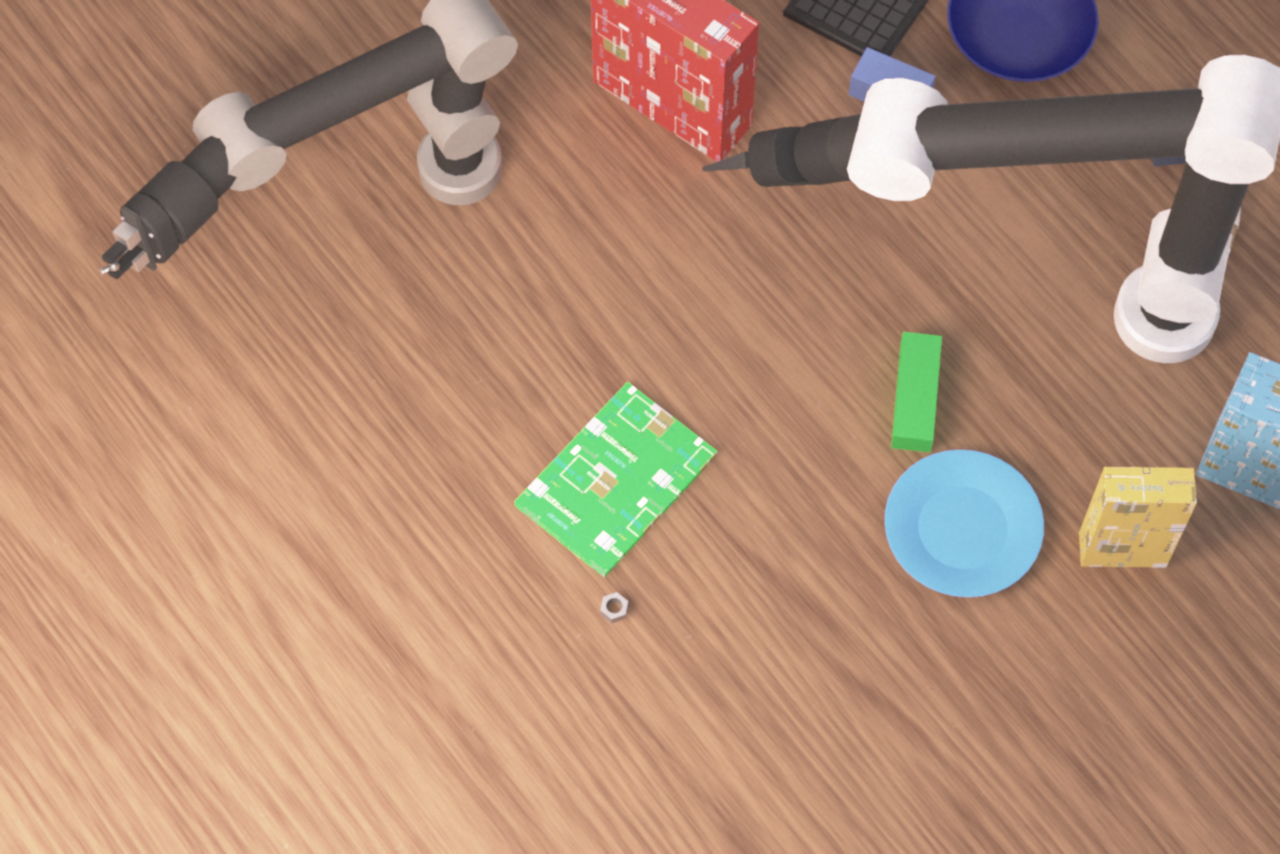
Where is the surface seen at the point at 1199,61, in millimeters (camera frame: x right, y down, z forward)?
(627, -410, 3077)

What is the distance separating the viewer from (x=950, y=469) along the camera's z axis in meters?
2.861

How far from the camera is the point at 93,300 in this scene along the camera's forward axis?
116.38 inches

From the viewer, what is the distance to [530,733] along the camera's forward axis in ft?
9.040

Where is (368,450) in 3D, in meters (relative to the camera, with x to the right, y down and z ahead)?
(-0.285, 0.025, 2.883)

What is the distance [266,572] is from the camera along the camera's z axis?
282.7cm

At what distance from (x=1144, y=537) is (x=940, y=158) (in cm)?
44.0

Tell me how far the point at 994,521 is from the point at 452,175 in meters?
0.694

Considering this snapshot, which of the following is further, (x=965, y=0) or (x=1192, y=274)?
(x=965, y=0)

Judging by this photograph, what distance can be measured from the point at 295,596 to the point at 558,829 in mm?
367

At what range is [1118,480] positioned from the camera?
8.790 ft

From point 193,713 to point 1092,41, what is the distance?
122.2cm

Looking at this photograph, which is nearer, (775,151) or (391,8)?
(775,151)

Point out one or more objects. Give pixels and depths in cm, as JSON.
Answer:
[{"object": "nut", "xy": [610, 600], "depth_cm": 280.4}, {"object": "box", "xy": [680, 66], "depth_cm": 290.3}]

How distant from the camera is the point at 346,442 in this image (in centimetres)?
288.7

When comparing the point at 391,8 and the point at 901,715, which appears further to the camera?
the point at 391,8

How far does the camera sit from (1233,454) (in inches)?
110.00

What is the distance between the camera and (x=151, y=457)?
2880 millimetres
